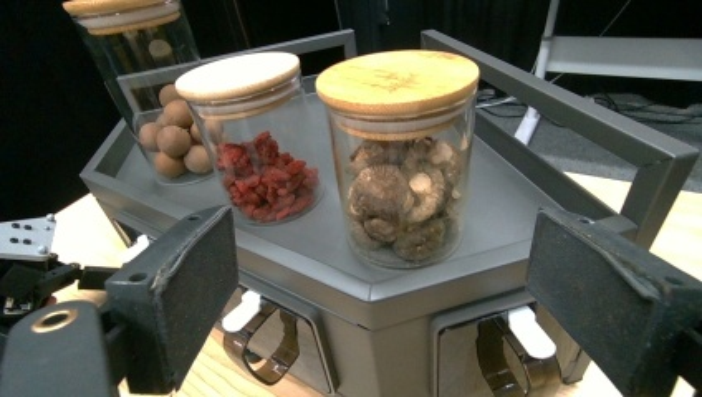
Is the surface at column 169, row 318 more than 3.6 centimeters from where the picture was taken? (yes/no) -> Yes
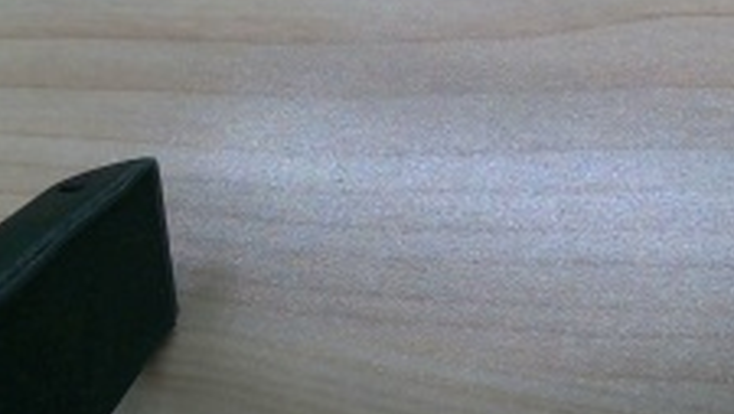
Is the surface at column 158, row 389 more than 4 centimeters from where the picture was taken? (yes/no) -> Yes
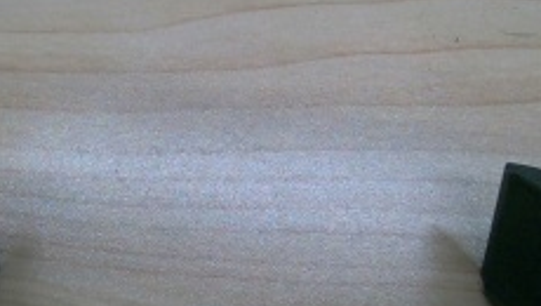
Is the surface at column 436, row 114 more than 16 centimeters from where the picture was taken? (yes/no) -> No
